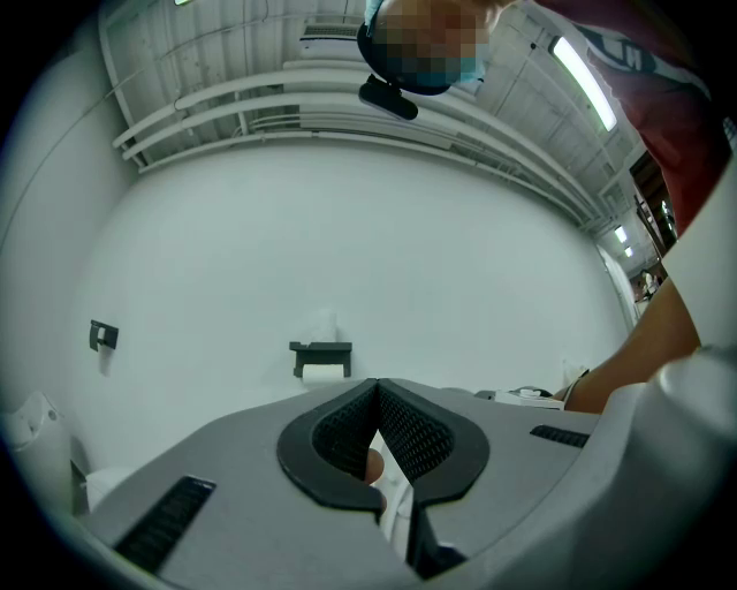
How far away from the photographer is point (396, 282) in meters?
0.650

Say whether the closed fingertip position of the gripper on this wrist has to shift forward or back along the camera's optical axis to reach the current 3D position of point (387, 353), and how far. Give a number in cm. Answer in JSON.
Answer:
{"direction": "forward", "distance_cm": 43.9}

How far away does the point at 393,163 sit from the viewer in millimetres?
970

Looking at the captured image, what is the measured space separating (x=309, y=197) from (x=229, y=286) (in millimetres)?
505

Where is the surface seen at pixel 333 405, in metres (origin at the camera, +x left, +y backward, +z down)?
(0.019, -0.075, 0.055)

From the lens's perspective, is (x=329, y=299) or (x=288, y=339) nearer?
(x=288, y=339)

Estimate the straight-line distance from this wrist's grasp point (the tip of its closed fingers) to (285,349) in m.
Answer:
0.478

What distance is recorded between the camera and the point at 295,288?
0.556 metres

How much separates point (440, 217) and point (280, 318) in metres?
0.892

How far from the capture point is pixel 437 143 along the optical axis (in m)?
1.102

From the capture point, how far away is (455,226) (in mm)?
861

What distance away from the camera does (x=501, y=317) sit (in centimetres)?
71.4

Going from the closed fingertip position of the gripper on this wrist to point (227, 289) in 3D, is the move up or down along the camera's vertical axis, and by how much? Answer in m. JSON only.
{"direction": "up", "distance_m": 0.063}

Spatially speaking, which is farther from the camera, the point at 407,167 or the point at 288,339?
the point at 407,167

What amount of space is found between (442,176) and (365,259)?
950mm

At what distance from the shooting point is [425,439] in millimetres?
63

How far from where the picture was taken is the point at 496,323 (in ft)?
2.285

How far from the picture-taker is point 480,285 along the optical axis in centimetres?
75.2

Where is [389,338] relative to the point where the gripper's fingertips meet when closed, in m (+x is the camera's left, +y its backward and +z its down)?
(-0.051, -0.458, 0.099)

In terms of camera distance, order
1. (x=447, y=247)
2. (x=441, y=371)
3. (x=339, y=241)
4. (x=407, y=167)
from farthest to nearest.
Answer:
(x=407, y=167)
(x=447, y=247)
(x=339, y=241)
(x=441, y=371)

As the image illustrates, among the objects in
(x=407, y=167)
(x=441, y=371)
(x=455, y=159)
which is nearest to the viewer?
(x=441, y=371)

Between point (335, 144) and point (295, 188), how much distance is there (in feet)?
1.787

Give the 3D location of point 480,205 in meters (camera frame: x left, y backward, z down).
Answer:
(-0.757, -1.023, -0.608)

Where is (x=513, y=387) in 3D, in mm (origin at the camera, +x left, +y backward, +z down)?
(-633, -596, 429)

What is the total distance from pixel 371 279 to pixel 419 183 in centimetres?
74.7

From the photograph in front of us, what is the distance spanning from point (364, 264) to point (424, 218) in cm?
43.6
